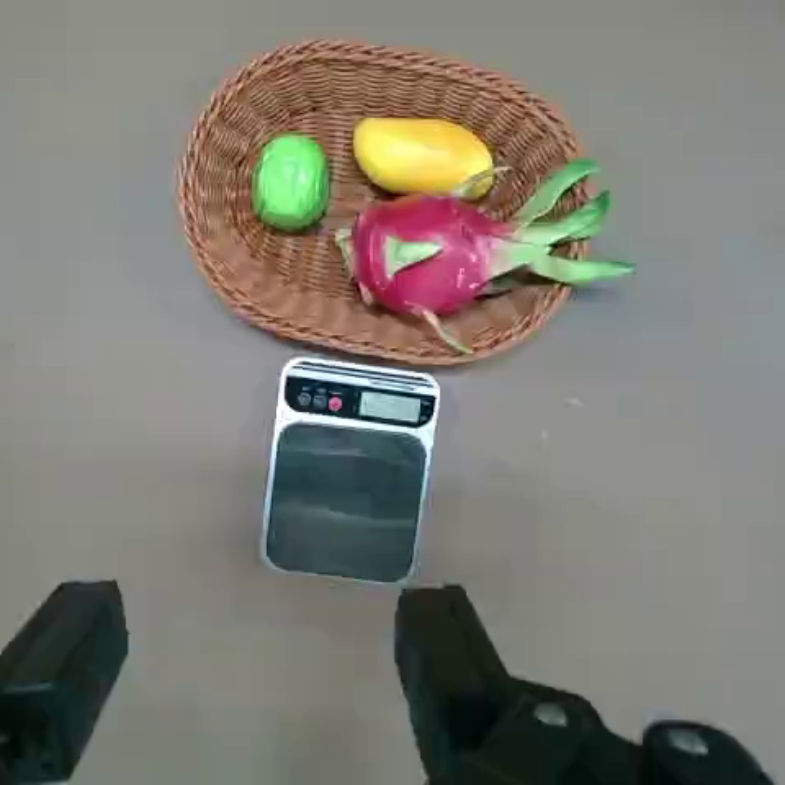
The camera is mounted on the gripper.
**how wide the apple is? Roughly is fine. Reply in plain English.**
Somewhere near 6 centimeters.

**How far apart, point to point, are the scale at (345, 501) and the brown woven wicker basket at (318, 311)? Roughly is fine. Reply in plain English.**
Roughly 18 centimeters in a straight line.

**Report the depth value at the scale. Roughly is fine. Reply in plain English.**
Estimated at 59 centimeters.

